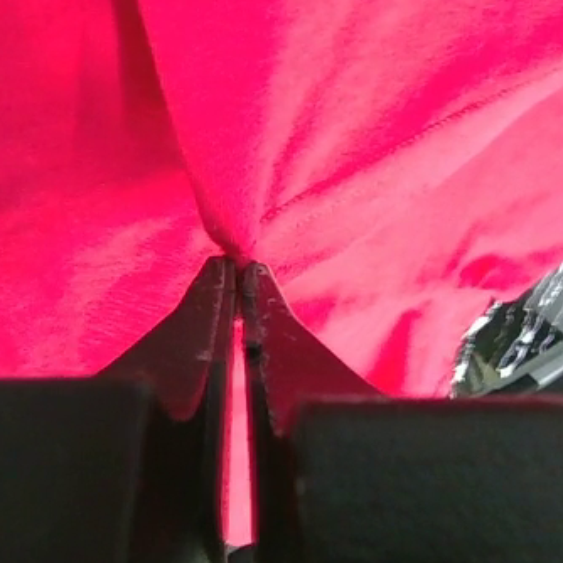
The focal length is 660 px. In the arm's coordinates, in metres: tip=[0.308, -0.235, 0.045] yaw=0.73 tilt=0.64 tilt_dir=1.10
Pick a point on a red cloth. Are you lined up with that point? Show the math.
Red cloth: pixel (34, 22)
Spot straight below the gripper: (176, 206)
Offset right in the image: about -0.027 m
Offset up in the image: about 0.055 m
Image right, in the arm's axes = (cos(yaw), sin(yaw)) = (cos(0.73), sin(0.73)) = (0.745, 0.667)
Image up, in the arm's axes = (-sin(yaw), cos(yaw)) = (-0.667, 0.745)
Move = offset right * image right + offset up * image up = -0.027 * (0.745, 0.667) + 0.055 * (-0.667, 0.745) = (-0.057, 0.023) m
Target = tip + move = (0.308, -0.235) + (-0.057, 0.023) = (0.251, -0.212) m
Length of the move = sqrt((-0.057)^2 + 0.023^2) = 0.061 m
Lined up (within 0.02 m)? 0.061 >= 0.02, so no
